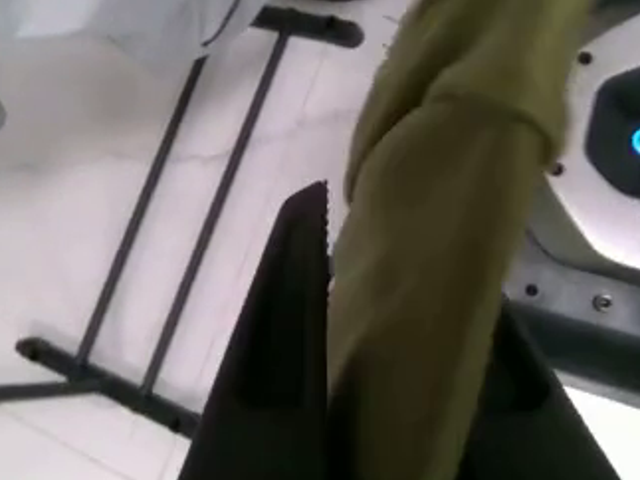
- Depth estimate for the spot at pixel (12, 397), please. Use cm. Roughly is fine.
- Its depth is about 89 centimetres.
- Depth estimate for the spot at pixel (205, 294), please. Use cm. Roughly is fine.
- Its depth is about 114 centimetres.
- Depth estimate for the spot at pixel (131, 344), please. Use cm. Roughly is fine.
- Its depth is about 115 centimetres.
